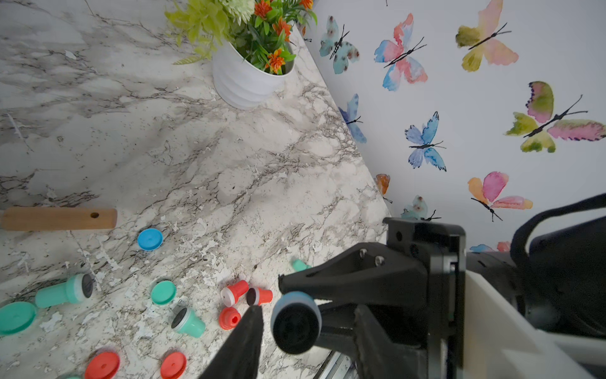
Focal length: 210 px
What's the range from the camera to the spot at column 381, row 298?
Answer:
0.108 m
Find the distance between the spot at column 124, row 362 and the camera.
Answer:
0.235 m
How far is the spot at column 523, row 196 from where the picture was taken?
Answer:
0.473 m
